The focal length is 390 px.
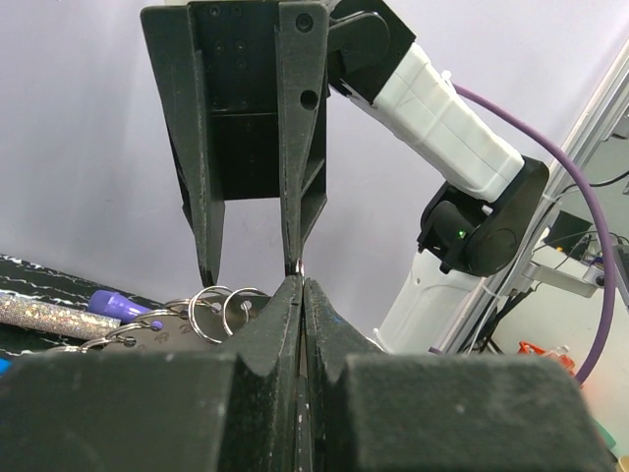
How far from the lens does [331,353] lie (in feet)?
0.25

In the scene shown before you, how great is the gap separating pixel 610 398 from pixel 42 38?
2.92 m

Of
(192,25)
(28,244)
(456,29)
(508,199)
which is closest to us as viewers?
(192,25)

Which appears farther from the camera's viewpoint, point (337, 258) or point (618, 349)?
point (618, 349)

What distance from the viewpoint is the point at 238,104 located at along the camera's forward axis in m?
0.20

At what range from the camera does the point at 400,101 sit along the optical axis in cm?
30.5

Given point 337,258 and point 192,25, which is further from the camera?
point 337,258

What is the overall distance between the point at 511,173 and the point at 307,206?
0.868ft

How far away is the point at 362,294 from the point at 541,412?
76.6 centimetres

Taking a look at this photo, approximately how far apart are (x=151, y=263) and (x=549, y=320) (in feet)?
9.49

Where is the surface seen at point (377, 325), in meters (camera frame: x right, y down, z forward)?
(0.149, 0.183, 0.812)

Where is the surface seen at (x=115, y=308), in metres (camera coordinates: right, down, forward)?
(-0.302, 0.109, 0.602)

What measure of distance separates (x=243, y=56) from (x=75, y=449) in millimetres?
188

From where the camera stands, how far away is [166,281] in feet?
2.43

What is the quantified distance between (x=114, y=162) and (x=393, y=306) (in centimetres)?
52.5

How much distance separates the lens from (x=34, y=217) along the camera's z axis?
698mm

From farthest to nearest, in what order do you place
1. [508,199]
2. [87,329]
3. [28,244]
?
[28,244], [87,329], [508,199]

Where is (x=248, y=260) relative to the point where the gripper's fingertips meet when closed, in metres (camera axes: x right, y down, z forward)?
(-0.111, 0.022, 0.586)

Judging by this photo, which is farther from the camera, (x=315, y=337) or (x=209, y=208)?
(x=209, y=208)

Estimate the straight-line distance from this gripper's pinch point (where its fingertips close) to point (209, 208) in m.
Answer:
0.05

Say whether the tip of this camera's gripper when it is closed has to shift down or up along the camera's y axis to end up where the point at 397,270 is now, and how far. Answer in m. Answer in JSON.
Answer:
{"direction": "down", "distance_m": 0.045}

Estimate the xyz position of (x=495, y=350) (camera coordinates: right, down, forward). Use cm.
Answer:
(148.3, 87.5, 300.4)

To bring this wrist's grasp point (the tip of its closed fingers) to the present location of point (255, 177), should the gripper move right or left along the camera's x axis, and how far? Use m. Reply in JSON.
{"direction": "left", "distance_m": 0.028}

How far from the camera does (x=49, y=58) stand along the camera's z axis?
613 millimetres

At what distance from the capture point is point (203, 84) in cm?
17.6

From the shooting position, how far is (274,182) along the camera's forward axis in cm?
22.4

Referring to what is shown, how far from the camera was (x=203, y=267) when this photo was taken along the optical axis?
0.522 ft
